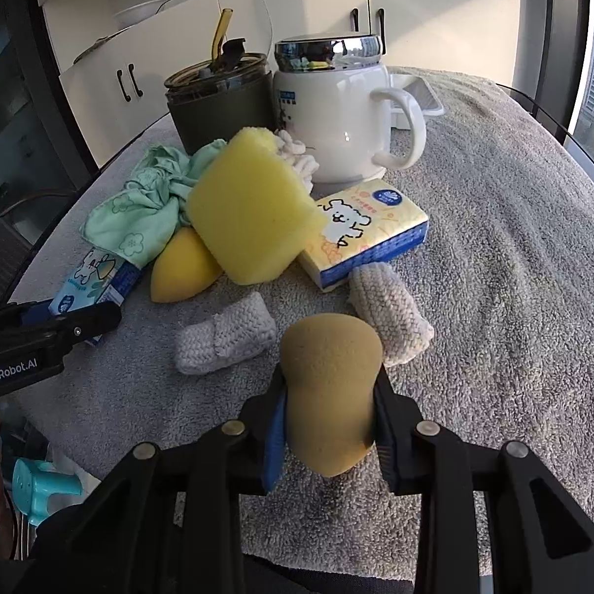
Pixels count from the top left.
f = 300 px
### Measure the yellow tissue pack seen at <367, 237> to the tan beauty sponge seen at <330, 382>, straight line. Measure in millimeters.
89 mm

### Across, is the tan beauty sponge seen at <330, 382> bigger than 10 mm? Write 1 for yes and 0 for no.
1

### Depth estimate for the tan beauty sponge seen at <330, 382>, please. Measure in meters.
0.09 m

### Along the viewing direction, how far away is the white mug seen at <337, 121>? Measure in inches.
7 in

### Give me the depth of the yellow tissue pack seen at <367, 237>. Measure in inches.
6 in

